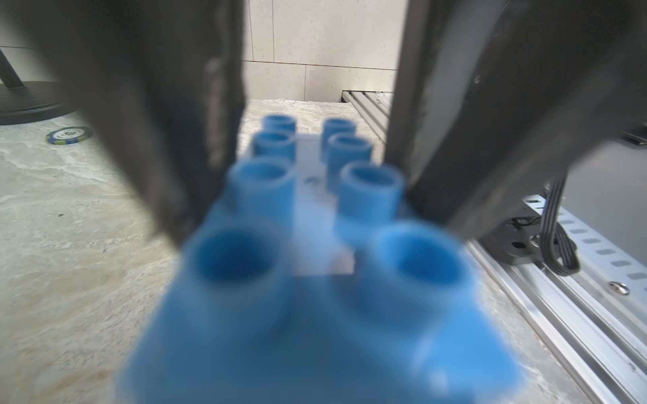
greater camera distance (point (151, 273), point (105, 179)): Point (105, 179).
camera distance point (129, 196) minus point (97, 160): -3.0 centimeters.
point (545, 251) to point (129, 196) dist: 31.7 centimeters.
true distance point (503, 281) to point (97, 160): 35.0 centimeters.
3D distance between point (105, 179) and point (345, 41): 40.5 centimeters.
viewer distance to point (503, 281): 15.5 centimeters.
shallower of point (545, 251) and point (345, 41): Point (545, 251).
